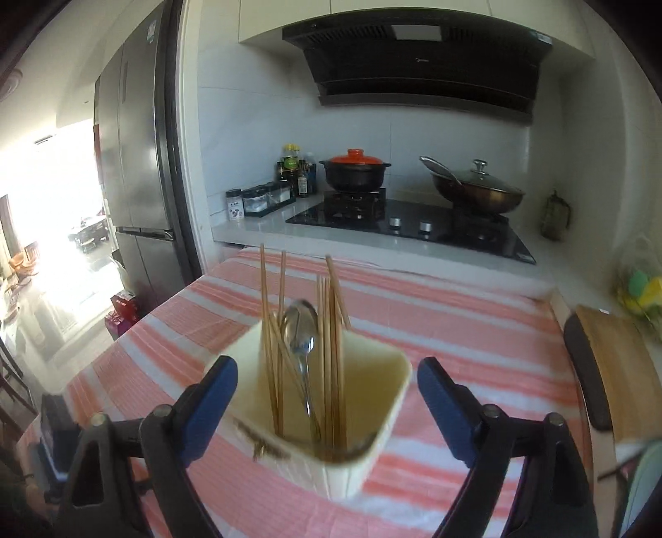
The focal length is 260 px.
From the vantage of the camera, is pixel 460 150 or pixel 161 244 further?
pixel 161 244

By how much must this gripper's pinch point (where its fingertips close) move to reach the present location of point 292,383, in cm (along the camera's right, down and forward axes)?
(-3.8, 6.8, 12.8)

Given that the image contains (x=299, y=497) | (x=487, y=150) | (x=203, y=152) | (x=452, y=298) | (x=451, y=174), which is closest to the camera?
(x=299, y=497)

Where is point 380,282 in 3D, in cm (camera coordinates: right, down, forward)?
(11.9, -0.7, 55.7)

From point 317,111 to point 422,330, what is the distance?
1.08 m

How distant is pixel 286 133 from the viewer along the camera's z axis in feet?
3.42

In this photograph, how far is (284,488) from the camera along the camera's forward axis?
0.681 ft

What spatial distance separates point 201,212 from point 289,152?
538 mm

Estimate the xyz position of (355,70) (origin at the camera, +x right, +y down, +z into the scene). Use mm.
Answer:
(111, -823, 706)

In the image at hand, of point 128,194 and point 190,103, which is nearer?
point 190,103

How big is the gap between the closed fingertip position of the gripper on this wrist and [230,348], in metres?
0.14

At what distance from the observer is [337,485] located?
154 millimetres

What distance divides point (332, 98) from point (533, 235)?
973 mm

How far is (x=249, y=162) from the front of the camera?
88.5 centimetres

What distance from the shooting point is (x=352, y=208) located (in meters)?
0.82

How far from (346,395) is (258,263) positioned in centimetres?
49.0

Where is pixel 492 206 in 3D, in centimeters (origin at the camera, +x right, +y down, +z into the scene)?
(47.1, -22.7, 58.7)

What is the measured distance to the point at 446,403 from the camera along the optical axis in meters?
0.08

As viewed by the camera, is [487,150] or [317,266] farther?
[487,150]

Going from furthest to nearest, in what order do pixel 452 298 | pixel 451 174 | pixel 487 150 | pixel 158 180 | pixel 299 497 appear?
1. pixel 487 150
2. pixel 158 180
3. pixel 451 174
4. pixel 452 298
5. pixel 299 497

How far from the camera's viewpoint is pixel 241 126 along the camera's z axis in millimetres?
787

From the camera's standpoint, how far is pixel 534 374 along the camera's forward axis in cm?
29.3

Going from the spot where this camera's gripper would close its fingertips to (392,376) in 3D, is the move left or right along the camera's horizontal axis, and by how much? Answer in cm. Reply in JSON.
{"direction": "right", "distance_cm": 5.9}

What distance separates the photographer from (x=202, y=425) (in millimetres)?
73

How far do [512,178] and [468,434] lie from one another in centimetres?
113.5

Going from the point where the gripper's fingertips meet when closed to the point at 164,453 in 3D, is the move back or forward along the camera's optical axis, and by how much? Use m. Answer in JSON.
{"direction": "back", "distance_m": 0.081}

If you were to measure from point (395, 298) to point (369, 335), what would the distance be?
0.413 ft
